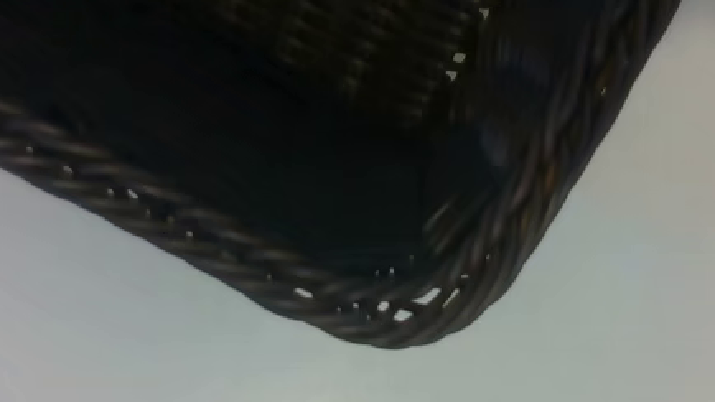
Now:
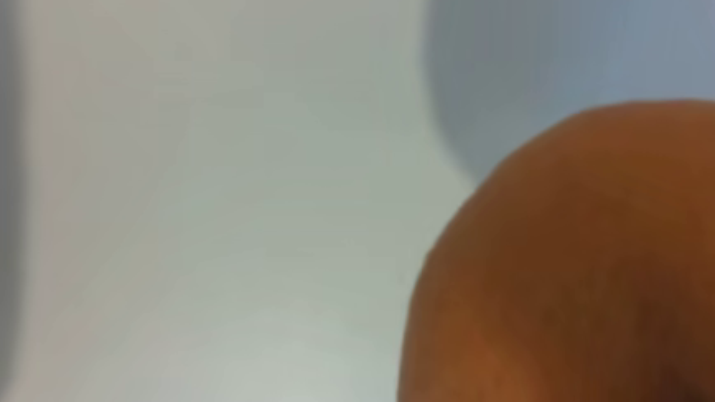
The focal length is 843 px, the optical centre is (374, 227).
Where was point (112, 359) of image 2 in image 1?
[596, 170]
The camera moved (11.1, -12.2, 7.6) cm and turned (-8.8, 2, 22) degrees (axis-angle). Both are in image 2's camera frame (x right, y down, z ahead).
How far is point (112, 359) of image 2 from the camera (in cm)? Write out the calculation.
In image 1: (596, 170)
Lens distortion: small
With the camera's turn undone = (596, 170) rotated by (8.8, -2, -22) degrees = (508, -34)
Disparity in x = 508 - 112 = 396 px
Pixels from centre = 508 - 374 = 134 px
Depth = (focal length * move right - pixels from centre * move ahead) / disparity = (843 * 11.1 - 134 * 7.6) / 396 = (9357.3 - 1018.4) / 396 = 8338.9 / 396 = 21.1 cm
